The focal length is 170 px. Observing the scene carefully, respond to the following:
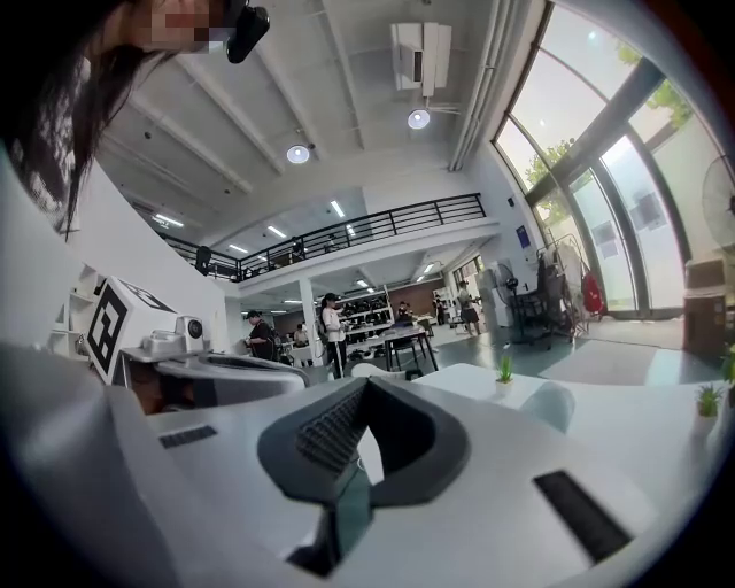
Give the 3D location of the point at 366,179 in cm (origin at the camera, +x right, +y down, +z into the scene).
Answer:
(-1.3, -308.6, 436.4)

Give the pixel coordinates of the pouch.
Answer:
(546, 404)

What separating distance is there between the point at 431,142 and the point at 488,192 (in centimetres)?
232.3

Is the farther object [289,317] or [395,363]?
[289,317]

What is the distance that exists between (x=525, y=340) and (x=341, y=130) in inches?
243.12

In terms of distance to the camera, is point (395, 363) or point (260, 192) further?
point (260, 192)

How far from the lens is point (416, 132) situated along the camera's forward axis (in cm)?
369.7

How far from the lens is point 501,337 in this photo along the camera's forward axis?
300.7 centimetres

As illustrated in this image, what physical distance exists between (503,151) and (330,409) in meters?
5.204

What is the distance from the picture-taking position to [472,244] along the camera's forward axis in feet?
14.805

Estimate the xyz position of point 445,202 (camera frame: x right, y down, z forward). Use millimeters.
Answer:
(2098, -2358, 4157)

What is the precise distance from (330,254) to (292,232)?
241.4 cm

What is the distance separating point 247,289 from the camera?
4583 mm

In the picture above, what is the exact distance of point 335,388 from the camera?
0.282 ft

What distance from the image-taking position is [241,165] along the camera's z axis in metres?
3.618

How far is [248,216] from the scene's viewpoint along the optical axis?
4.555m

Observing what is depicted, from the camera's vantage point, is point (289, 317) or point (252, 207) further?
point (289, 317)

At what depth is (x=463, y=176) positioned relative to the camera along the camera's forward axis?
13.572 ft
